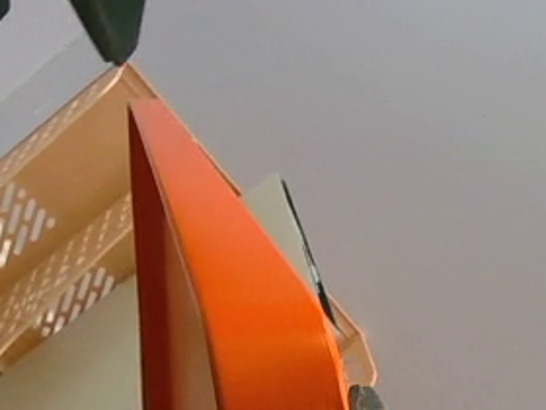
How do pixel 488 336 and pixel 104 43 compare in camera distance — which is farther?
pixel 488 336

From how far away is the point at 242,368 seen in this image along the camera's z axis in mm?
99

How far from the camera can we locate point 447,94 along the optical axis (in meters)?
0.752

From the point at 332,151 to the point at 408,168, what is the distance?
81 mm

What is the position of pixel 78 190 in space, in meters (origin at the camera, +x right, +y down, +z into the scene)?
(-0.159, -0.010, 0.656)

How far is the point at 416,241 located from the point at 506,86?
0.557 ft

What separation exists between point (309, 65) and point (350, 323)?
275 mm

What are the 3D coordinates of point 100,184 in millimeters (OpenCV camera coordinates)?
(-142, -15, 656)

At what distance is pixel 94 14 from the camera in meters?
0.274

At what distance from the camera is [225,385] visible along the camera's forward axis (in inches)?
3.86

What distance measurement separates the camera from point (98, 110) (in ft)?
2.080

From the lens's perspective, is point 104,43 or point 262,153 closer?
point 104,43

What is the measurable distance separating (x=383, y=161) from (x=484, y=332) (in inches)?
7.73

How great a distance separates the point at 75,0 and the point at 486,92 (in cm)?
54.0

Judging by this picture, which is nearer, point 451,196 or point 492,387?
point 492,387

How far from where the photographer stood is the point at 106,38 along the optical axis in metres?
0.283

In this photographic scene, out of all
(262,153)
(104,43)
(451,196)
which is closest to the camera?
(104,43)

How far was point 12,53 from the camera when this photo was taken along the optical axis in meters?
0.894

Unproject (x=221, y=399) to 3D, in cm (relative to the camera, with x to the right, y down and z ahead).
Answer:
(-0.7, 2.5, 9.8)

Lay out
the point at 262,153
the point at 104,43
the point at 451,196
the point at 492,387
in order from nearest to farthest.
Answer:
1. the point at 104,43
2. the point at 492,387
3. the point at 451,196
4. the point at 262,153

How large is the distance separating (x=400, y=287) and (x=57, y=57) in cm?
48.6

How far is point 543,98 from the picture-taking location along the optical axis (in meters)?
0.716

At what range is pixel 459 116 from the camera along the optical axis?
0.743 meters
